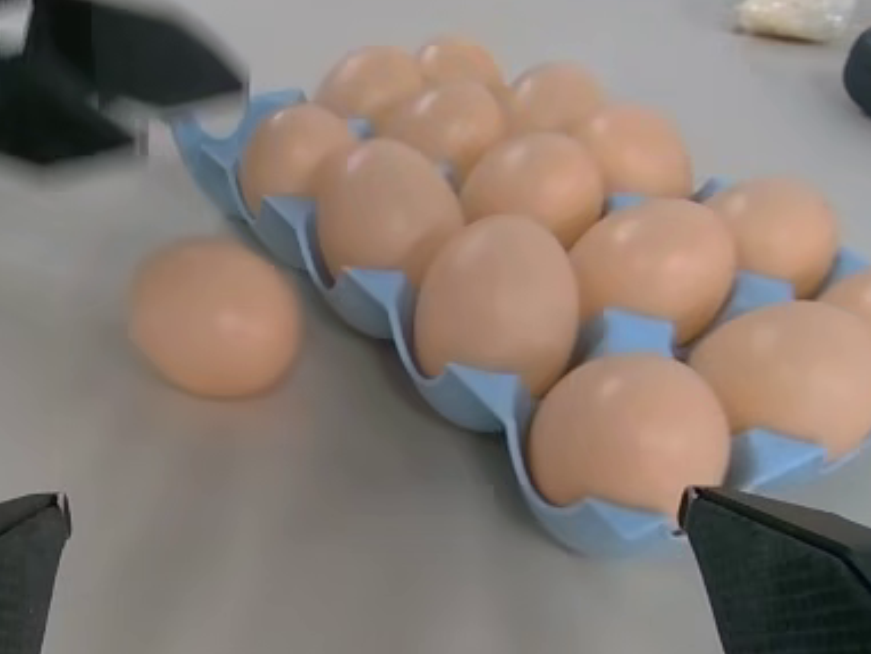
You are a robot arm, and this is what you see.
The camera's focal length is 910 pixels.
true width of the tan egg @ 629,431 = 4.1 cm
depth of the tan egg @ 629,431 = 18.4 cm
